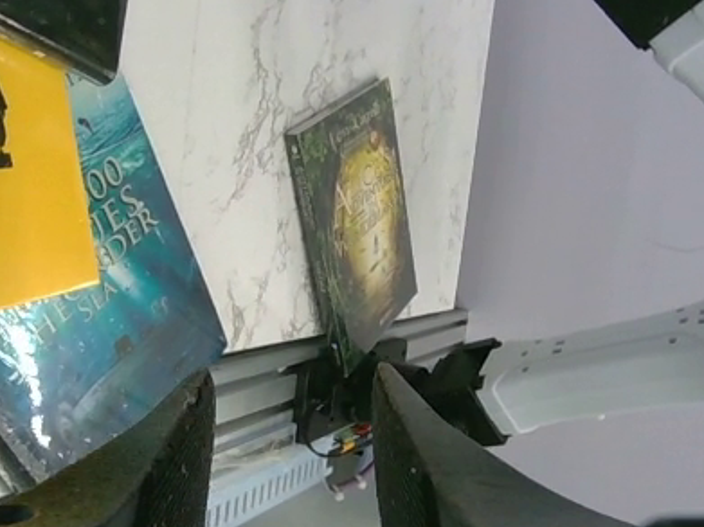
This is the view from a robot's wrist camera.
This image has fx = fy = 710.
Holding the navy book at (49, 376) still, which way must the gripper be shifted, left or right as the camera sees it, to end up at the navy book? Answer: left
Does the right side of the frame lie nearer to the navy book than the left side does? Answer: no
